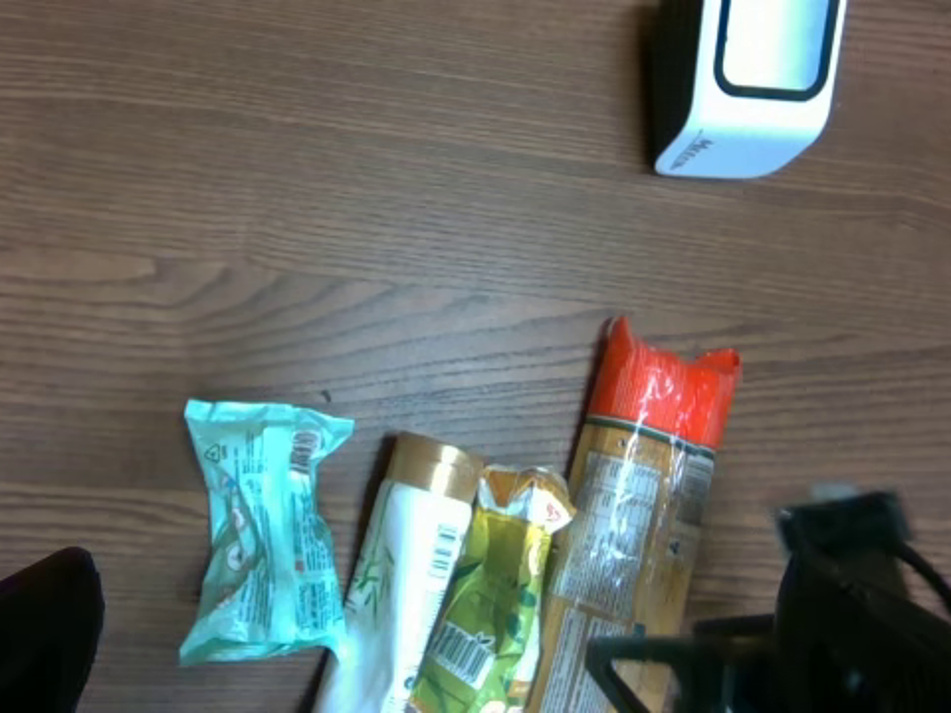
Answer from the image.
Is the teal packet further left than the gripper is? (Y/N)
Y.
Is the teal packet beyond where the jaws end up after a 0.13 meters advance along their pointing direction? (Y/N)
Y.
